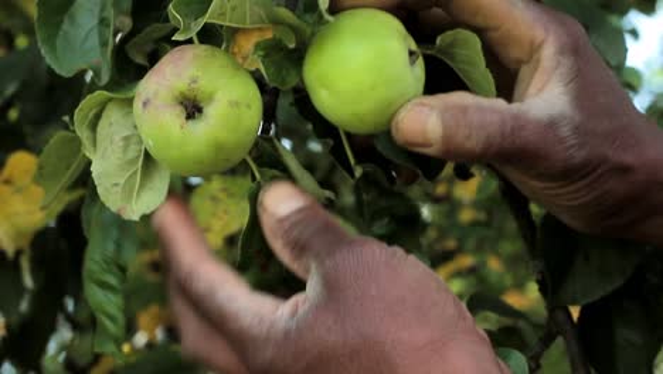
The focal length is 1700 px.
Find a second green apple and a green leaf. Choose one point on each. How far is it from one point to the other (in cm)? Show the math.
Second green apple: at (363, 70), depth ≈ 74.9 cm
Green leaf: at (106, 272), depth ≈ 87.4 cm
Offset across the image ≈ 16.1 cm
Depth offset = 87.4 - 74.9 = 12.5 cm
Distance = sqrt(offset across the image^2 + depth offset^2) = sqrt(16.1^2 + 12.5^2) = 20.4 cm
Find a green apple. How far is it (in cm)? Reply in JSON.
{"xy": [197, 111], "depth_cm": 75.0}
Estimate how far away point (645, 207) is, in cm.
89.6
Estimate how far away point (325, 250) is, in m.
0.677
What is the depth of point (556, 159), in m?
0.822
